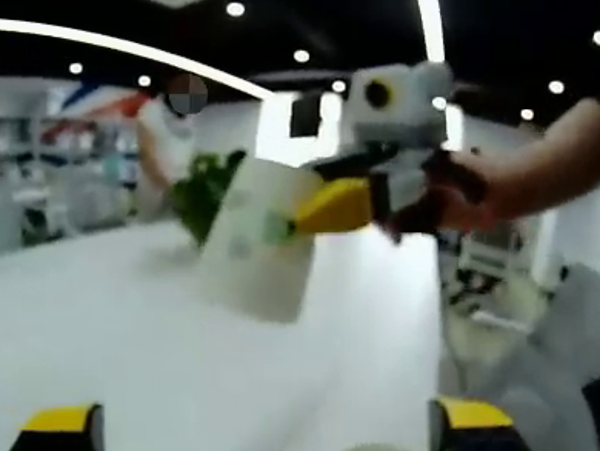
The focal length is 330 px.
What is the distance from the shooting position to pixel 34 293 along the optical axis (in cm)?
53.0

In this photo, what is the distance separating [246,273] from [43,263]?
0.868 meters

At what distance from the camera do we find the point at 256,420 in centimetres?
33.1

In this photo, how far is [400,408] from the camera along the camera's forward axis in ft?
1.250

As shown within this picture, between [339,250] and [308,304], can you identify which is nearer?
[308,304]

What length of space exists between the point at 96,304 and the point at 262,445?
1.499 feet

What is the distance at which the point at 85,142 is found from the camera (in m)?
4.177

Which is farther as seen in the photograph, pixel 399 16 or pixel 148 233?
pixel 399 16

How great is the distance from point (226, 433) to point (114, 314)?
350 mm

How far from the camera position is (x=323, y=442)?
0.311 m

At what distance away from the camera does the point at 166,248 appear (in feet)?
3.264

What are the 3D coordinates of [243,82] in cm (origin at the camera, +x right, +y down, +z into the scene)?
(-89.1, -249.0, 522.6)

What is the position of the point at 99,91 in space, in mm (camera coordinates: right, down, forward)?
(-3175, -2334, 4337)

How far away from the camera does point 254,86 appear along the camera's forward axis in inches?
217.67

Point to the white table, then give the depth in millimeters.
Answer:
(119, 351), 412 millimeters

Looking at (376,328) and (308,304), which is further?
(308,304)

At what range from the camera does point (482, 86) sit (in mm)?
3926

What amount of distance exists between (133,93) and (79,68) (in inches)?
45.27
